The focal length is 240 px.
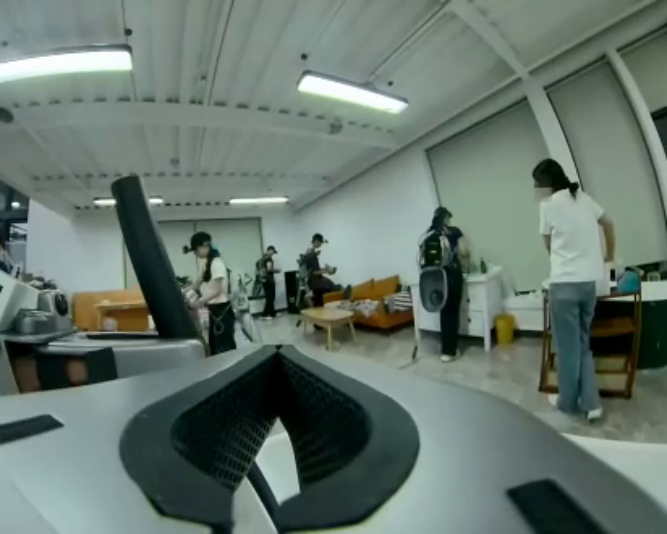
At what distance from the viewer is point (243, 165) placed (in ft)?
11.337

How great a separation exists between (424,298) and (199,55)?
9.775 ft

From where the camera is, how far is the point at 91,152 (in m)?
1.952

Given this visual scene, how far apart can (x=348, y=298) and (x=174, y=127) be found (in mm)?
3766

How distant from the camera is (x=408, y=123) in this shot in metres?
2.997

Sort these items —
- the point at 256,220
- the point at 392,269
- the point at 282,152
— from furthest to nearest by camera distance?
the point at 256,220 > the point at 392,269 > the point at 282,152

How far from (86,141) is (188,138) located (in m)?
1.294

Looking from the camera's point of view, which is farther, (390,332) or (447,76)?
(390,332)

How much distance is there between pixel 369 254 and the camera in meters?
4.299

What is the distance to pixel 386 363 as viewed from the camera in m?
2.567

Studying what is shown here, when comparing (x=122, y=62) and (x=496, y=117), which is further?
(x=496, y=117)

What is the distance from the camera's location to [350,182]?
4.437 m

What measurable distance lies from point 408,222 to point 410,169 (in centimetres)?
78.8

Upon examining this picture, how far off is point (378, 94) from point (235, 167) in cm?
255.2

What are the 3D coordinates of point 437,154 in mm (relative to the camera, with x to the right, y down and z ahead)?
(1482, -1478, 3098)

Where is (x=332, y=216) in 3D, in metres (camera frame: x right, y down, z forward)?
(-0.003, -1.031, 4.950)

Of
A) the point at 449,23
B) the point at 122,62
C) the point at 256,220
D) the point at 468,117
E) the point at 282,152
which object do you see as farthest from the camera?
the point at 256,220

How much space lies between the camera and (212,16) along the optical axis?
95.5cm

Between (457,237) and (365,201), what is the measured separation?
2.074 metres

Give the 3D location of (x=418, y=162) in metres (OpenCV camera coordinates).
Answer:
(1.264, -1.449, 3.310)

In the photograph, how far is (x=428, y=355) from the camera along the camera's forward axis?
257.4 centimetres

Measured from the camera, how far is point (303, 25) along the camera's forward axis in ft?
4.032
